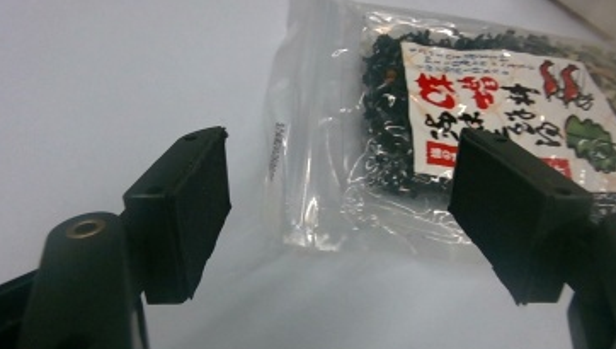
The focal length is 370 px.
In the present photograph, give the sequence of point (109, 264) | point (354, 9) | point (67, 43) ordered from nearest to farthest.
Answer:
point (109, 264), point (67, 43), point (354, 9)

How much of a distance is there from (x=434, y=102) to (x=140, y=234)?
172 mm

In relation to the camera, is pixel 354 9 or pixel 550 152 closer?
pixel 550 152

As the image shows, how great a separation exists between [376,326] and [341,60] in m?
0.151

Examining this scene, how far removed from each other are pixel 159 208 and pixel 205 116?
139 mm

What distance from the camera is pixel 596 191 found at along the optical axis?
0.593 feet

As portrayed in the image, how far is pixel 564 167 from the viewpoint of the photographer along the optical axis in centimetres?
18.8

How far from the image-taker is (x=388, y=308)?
16.2 cm

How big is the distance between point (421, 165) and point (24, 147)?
19.4 cm

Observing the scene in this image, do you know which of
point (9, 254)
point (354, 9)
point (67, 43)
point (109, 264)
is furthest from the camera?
point (354, 9)

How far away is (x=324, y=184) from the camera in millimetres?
179

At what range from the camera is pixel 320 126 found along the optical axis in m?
0.197

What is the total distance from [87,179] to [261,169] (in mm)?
82

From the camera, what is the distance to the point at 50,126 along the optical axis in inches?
7.47

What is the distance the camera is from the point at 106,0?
0.799 ft

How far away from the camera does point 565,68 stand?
0.225m

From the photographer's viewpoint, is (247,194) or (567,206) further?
(247,194)

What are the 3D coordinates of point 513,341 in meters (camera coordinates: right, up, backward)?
(0.091, -0.074, -0.161)

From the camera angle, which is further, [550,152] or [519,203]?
[550,152]

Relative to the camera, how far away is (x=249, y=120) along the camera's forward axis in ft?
0.677

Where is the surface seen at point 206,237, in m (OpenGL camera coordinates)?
(-0.024, -0.015, -0.089)

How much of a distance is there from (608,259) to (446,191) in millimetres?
118

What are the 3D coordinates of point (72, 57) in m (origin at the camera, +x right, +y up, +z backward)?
(-0.136, 0.068, -0.215)
